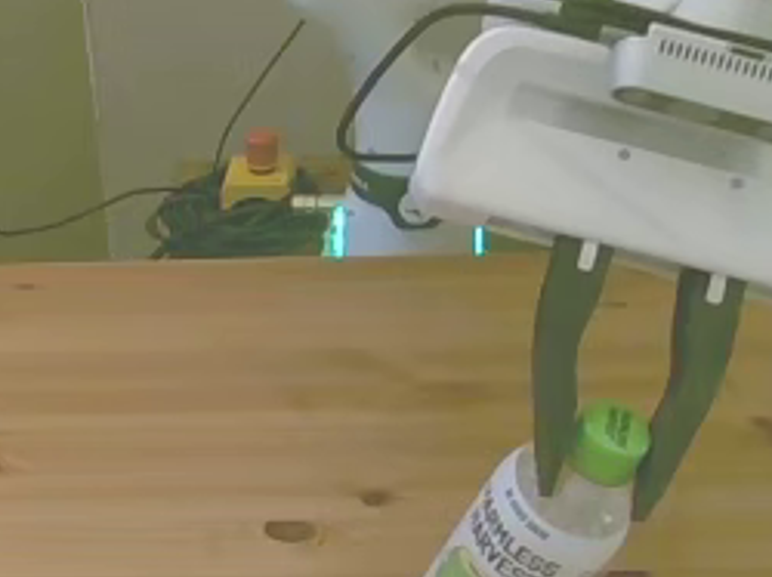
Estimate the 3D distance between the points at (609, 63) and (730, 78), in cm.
4.5
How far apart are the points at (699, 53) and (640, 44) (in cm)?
2.2
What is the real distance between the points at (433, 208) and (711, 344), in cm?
12.1
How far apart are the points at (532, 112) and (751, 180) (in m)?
0.09
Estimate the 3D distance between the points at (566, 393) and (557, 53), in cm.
13.2
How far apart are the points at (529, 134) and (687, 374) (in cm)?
11.2
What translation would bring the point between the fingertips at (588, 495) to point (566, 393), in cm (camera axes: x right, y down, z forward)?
-1.0, -4.1, -0.7
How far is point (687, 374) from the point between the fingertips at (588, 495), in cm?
6.0
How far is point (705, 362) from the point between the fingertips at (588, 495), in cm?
6.9
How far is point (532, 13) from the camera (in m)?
0.47
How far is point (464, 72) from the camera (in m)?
0.47
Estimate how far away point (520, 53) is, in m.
0.47
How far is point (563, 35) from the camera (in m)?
0.47
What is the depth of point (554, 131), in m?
0.47
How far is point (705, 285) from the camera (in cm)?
47.3
